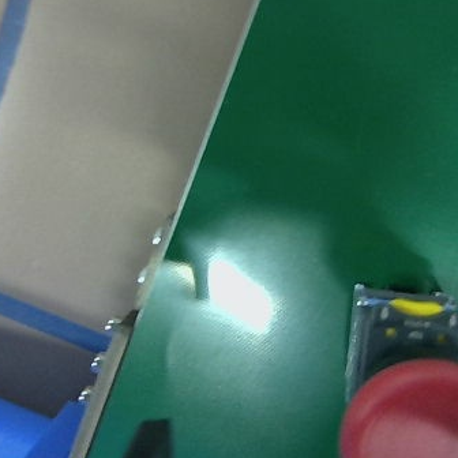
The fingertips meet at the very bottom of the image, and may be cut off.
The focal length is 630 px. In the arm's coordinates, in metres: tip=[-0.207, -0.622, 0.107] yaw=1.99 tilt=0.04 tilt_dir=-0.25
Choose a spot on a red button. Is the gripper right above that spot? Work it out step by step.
Red button: at (428, 445)
Spot straight below the gripper: (339, 440)
Error right in the image ≈ 0.021 m
Error up in the image ≈ 0.005 m
Image right, in the arm's axes = (cos(yaw), sin(yaw)) = (cos(1.99), sin(1.99)) = (-0.407, 0.913)
Image up, in the arm's axes = (-sin(yaw), cos(yaw)) = (-0.913, -0.407)
Move = error right × image right + error up × image up = 0.021 × (-0.407, 0.913) + 0.005 × (-0.913, -0.407) = (-0.013, 0.017) m
Target = tip + move = (-0.207, -0.622) + (-0.013, 0.017) = (-0.220, -0.605) m
Length of the move = √((-0.013)² + 0.017²) = 0.021 m
Lined up (within 0.02 m)? 0.021 ≥ 0.02, so no
